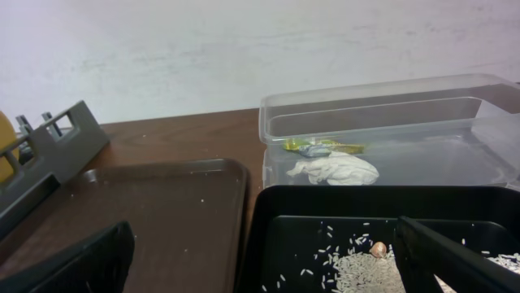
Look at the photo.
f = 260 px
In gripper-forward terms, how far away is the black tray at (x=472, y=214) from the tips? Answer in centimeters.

15.4 cm

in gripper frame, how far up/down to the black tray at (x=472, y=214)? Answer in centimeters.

11.2 cm down

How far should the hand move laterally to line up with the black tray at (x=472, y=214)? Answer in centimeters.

22.9 cm right

